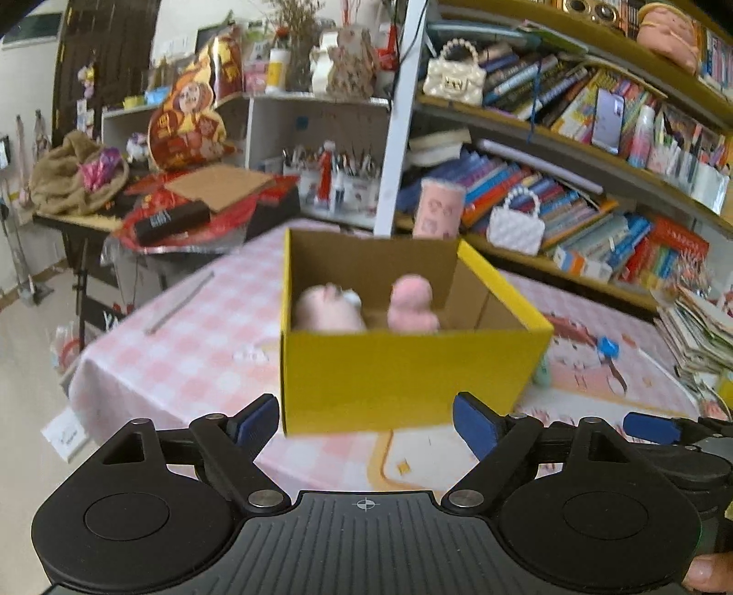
What's the distance between the spot at (x=299, y=198) and the mint green toy located at (x=543, y=373)? Tell me briefly. Don't guess: give "can't see it" if it isn't shown.
Answer: It's about 740 millimetres.
Identify the one closer to the camera: the spot at (x=207, y=565) or the pink plush duck. Tell me briefly. Don't guess: give "can't see it" if it isn't shown.
Answer: the spot at (x=207, y=565)
How much distance lies between the spot at (x=384, y=90) and the spot at (x=121, y=241), point to point? Tell me briefly.
Answer: 671 millimetres
Find the cluttered side table and give the pixel. Don't guess: give "can't see it" if it isn't shown.
Answer: (x=85, y=223)
Which sits in front relative to the camera, the spot at (x=585, y=424) or the spot at (x=202, y=262)? Tell me briefly.
Answer: I'd say the spot at (x=585, y=424).
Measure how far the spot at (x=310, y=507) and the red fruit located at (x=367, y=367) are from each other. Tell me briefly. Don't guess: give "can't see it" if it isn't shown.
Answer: can't see it
